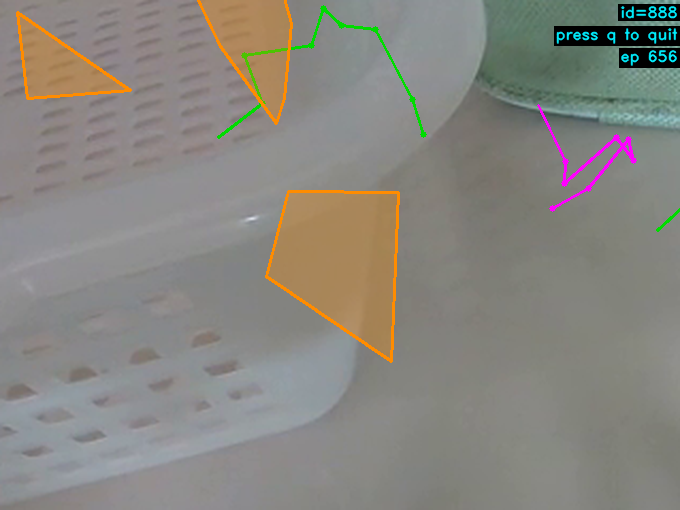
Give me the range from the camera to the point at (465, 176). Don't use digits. Two hundred thirty-eight millimetres
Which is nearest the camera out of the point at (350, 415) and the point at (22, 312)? The point at (22, 312)
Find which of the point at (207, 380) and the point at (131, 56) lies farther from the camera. The point at (131, 56)
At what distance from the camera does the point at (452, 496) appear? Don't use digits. One hundred seventy-five millimetres
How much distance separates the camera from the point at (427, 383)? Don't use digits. One hundred ninety-five millimetres
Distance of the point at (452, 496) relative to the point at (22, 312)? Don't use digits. One hundred nine millimetres
